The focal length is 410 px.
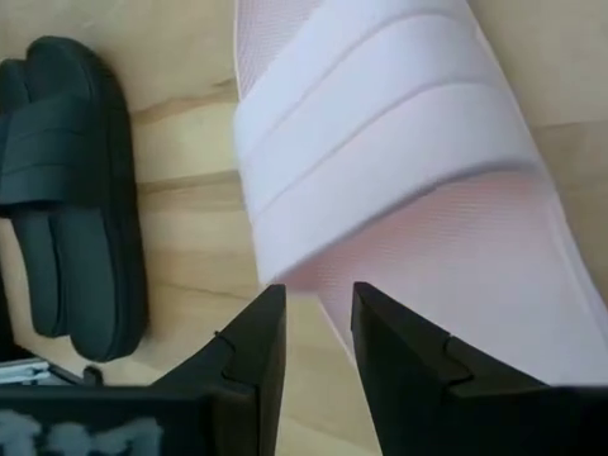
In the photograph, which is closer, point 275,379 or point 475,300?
point 275,379

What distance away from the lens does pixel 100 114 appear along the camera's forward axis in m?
0.25

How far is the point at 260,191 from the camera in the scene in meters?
0.17

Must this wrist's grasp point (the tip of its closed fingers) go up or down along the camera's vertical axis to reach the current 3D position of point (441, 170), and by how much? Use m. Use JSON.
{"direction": "up", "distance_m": 0.036}

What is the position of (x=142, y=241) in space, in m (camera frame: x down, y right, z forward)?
(0.009, -0.113, 0.278)

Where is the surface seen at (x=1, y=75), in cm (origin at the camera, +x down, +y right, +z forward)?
(-12.7, -25.1, 32.2)

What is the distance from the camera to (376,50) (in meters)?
0.14

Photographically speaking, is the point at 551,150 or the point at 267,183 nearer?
the point at 551,150

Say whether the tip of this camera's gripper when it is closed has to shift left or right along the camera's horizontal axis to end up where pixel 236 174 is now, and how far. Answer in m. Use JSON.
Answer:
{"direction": "left", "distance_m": 0.039}

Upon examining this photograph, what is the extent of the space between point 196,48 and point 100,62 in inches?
3.58

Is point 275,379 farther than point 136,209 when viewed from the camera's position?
No

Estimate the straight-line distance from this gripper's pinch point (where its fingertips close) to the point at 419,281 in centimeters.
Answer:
6.3

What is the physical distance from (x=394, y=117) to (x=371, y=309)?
0.07 m

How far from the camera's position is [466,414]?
0.05m

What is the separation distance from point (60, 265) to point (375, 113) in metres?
0.28

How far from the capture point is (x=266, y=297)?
0.09 metres

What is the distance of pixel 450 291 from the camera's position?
152 millimetres

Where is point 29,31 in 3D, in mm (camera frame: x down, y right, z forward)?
(-172, -239, 340)

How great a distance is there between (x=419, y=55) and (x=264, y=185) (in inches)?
2.84

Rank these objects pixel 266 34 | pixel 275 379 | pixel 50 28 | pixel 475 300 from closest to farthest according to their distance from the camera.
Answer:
pixel 275 379, pixel 475 300, pixel 266 34, pixel 50 28

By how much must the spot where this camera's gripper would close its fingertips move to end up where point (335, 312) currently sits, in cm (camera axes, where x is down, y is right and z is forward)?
(1.8, 1.0, 7.2)

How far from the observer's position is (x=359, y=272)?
172 mm

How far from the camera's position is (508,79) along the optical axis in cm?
13.6

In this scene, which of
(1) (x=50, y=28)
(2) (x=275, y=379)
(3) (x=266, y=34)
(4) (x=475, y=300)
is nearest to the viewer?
(2) (x=275, y=379)

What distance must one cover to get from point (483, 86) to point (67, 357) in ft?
1.41

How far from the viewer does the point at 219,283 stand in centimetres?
23.5

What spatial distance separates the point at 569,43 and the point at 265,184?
107 mm
